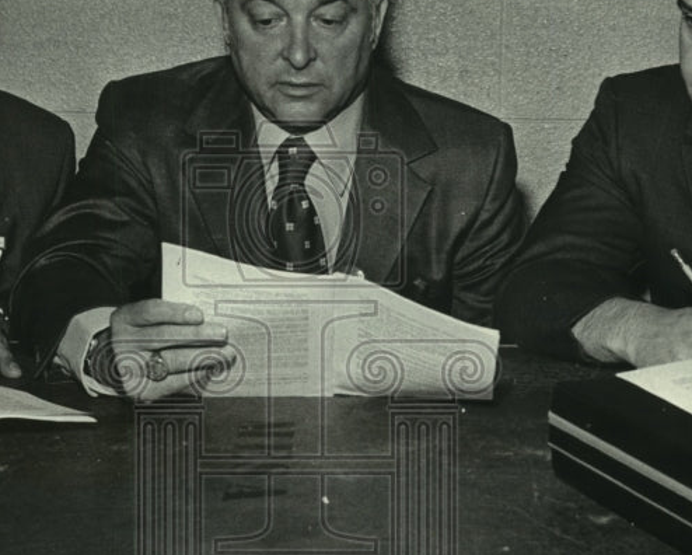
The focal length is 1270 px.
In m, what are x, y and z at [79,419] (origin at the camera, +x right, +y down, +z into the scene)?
(-0.38, 0.20, 1.80)

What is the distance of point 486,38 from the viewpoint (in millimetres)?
3132

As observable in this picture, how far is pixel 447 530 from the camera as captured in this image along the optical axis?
1470 millimetres

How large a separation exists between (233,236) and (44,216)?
412 millimetres

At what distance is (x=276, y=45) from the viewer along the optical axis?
8.47 feet

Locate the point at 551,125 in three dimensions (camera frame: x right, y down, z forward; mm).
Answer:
(513, -381, 3194)

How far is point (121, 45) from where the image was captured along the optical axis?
3.07m

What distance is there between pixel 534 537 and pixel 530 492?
0.45ft

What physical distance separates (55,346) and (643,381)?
0.97 meters

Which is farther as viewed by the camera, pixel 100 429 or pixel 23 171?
pixel 23 171

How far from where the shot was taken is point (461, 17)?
3118 mm

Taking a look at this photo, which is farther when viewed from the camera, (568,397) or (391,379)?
(391,379)

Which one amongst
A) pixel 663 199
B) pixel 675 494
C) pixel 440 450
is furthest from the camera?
pixel 663 199

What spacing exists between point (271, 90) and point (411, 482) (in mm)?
1242

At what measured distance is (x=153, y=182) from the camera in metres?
2.66

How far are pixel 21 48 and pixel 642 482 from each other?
2.10 m

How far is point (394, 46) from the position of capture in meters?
3.10

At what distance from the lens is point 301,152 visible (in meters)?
2.68

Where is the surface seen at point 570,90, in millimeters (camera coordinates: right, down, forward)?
(561, -467, 3184)

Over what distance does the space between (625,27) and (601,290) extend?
104 centimetres

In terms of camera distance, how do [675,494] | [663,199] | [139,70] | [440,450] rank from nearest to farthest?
1. [675,494]
2. [440,450]
3. [663,199]
4. [139,70]

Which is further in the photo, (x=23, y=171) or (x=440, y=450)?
(x=23, y=171)

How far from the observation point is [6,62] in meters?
3.05
